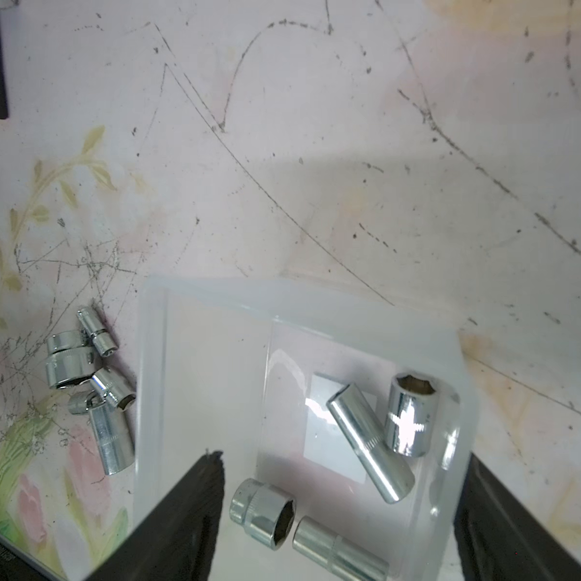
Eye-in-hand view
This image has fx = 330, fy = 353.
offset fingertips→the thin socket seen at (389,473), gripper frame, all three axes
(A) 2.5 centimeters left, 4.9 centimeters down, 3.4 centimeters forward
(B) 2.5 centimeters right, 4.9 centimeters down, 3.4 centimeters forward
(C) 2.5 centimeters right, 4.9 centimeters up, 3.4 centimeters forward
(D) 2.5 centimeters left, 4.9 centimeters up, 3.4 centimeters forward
B

